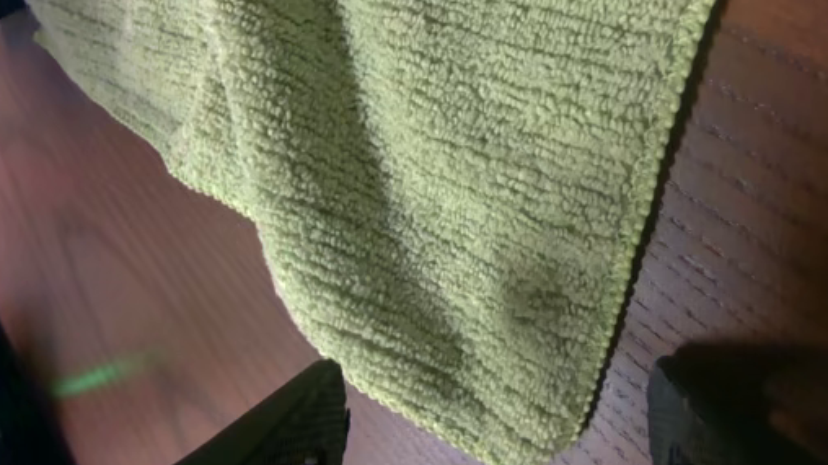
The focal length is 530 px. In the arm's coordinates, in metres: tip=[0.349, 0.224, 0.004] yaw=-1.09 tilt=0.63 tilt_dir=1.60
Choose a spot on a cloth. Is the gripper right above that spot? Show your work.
Cloth: pixel (396, 77)
Going straight down, the gripper lands at: (531, 368)
Gap right in the image ≈ -0.035 m
Gap up in the image ≈ 0.059 m
Image right, in the arm's axes = (cos(yaw), sin(yaw)) = (cos(-1.09), sin(-1.09)) = (0.462, -0.887)
Image up, in the arm's axes = (-sin(yaw), cos(yaw)) = (0.887, 0.462)
Move = gap right · image right + gap up · image up = -0.035 · (0.462, -0.887) + 0.059 · (0.887, 0.462) = (0.036, 0.058) m
Goal = tip + move = (0.349, 0.224) + (0.036, 0.058) = (0.385, 0.282) m
Distance to move = √(0.036² + 0.058²) = 0.068 m
Lined up (within 0.02 m)? 0.068 ≥ 0.02, so no
